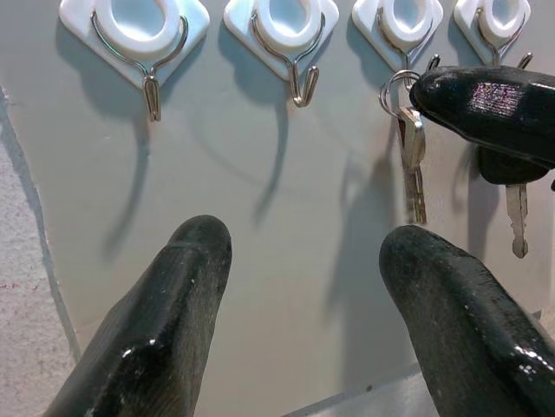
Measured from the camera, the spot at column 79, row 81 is 0.133 metres away.
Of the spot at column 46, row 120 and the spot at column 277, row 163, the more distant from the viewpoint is the spot at column 277, row 163.
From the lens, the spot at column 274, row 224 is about 0.171 metres away.
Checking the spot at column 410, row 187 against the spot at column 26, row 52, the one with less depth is the spot at column 26, row 52.
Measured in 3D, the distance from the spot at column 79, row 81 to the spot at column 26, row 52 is 0.018 metres.
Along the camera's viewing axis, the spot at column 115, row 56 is 0.133 metres out.
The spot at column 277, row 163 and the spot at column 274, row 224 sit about 0.029 metres from each other.
